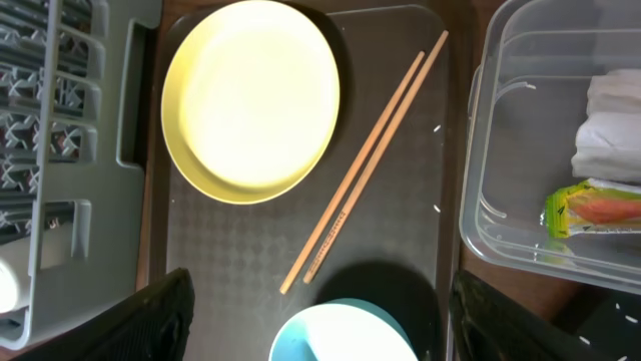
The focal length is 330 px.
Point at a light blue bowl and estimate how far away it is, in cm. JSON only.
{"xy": [310, 339], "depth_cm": 28.5}
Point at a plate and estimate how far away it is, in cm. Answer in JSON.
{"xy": [252, 89], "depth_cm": 31.4}
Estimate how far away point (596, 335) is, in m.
0.226
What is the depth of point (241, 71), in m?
0.318
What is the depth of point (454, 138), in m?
0.255
